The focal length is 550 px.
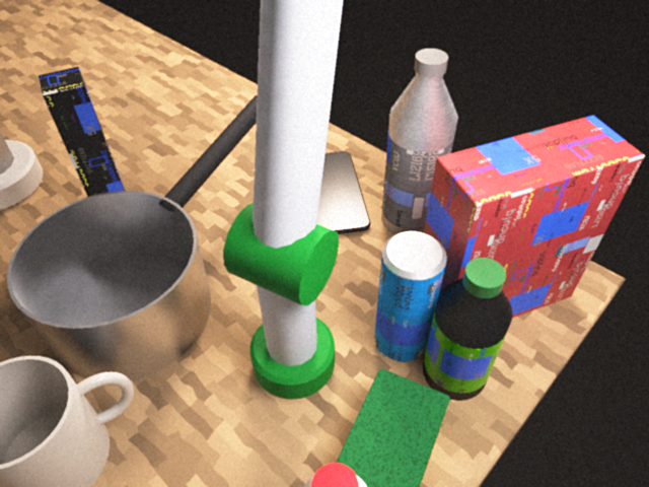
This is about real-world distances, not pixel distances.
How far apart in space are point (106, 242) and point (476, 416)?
42.3 centimetres

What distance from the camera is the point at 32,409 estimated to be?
1.582 ft

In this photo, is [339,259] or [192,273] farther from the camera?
[339,259]

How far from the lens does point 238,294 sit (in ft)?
1.938

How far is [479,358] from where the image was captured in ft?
1.475

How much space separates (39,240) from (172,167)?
237 mm

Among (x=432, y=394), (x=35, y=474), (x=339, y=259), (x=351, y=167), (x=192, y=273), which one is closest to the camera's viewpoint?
(x=35, y=474)

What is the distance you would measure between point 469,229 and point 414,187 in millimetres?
165

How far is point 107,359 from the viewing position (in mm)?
490

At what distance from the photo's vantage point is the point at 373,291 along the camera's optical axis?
1.938 feet

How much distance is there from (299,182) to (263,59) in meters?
0.079

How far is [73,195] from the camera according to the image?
2.310 ft

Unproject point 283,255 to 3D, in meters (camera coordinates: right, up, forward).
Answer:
(-0.029, -0.008, 0.380)

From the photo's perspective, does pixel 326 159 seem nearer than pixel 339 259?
No

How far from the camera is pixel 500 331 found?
43.0cm

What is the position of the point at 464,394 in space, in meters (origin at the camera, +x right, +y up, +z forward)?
(0.127, -0.136, 0.494)

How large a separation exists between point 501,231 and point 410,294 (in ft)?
0.294

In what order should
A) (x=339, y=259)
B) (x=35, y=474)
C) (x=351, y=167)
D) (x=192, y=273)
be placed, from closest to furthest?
(x=35, y=474) → (x=192, y=273) → (x=339, y=259) → (x=351, y=167)

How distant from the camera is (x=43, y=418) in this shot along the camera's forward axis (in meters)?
0.494

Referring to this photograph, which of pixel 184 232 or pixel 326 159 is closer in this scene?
pixel 184 232

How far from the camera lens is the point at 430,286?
1.462 ft

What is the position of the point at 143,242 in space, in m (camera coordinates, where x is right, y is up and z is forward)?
(-0.204, 0.001, 0.616)

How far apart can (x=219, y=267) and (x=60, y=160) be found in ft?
1.029
